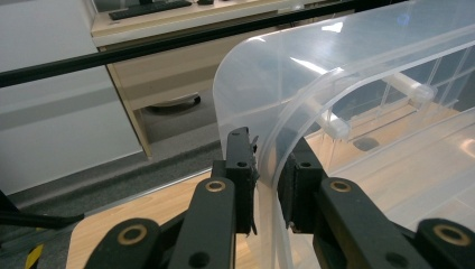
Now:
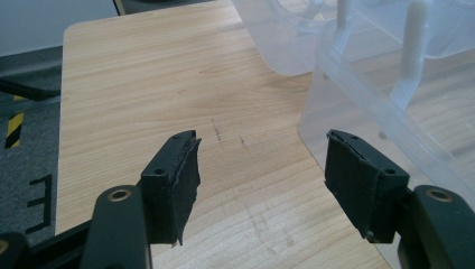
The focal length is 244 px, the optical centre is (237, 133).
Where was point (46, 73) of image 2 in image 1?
[69, 196]
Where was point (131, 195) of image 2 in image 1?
on the gripper
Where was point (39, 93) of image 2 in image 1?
[60, 222]
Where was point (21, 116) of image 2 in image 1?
[40, 247]
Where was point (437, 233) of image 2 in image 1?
on the gripper
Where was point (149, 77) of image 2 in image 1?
out of view
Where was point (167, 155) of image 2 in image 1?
on the gripper
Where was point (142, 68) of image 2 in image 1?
out of view
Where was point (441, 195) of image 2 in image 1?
on the gripper
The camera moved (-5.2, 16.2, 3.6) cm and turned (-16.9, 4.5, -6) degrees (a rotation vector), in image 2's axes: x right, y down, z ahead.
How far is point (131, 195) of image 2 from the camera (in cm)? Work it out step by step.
Match in image 1: it moves with the camera, so can't triangulate
Depth ≈ 6.8 cm
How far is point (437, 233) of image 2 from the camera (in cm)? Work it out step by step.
Match in image 1: it moves with the camera, so can't triangulate
Depth ≈ 5.2 cm
